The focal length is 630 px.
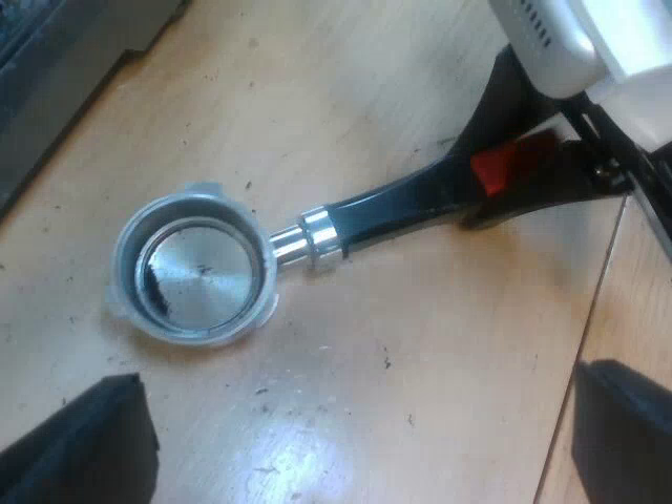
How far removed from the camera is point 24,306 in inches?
10.23

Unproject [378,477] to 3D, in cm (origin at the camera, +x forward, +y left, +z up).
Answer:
(26.1, -1.4, -8.5)

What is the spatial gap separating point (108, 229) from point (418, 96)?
174 millimetres

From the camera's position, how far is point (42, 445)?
90 millimetres

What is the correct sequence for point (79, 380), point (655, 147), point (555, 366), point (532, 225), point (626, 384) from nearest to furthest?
point (626, 384) → point (655, 147) → point (79, 380) → point (555, 366) → point (532, 225)

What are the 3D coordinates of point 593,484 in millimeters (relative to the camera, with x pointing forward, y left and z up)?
(113, -44, -38)

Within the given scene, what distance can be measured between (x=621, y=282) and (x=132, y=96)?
257 millimetres

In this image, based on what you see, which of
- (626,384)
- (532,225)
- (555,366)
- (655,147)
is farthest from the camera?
(532,225)

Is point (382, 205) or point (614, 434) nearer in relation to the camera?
point (614, 434)

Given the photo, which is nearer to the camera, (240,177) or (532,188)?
(532,188)

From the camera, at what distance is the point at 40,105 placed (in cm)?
25.0

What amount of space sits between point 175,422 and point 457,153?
166 mm

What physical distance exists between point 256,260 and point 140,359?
0.06 m

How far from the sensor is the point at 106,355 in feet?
0.85

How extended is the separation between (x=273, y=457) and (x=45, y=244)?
0.430 ft

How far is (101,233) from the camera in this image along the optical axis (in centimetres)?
27.8

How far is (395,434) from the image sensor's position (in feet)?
0.88

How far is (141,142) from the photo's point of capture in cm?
29.9

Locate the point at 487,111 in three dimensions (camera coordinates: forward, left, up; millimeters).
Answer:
(272, -61, 67)

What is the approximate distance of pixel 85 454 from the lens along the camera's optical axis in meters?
0.09

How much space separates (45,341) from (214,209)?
0.09m

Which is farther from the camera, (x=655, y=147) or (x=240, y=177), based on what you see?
(x=240, y=177)

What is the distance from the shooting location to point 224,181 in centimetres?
30.0
